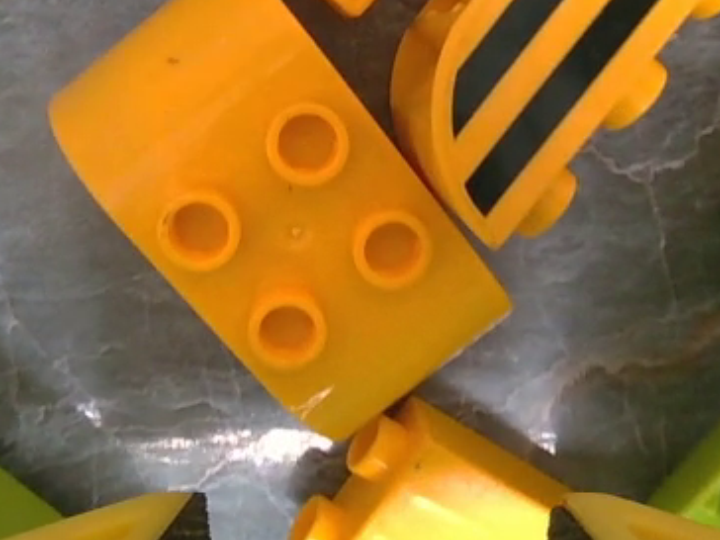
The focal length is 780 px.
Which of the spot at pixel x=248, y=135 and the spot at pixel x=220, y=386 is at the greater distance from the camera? spot at pixel x=220, y=386
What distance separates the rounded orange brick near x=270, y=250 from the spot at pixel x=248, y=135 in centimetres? 1.4
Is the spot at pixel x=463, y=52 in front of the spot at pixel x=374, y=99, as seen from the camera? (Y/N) Y.
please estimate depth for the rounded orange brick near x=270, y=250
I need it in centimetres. 9.4
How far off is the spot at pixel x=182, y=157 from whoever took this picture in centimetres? 9.1
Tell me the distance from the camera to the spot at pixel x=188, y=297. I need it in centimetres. 9.4
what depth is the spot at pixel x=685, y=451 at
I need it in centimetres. 13.1
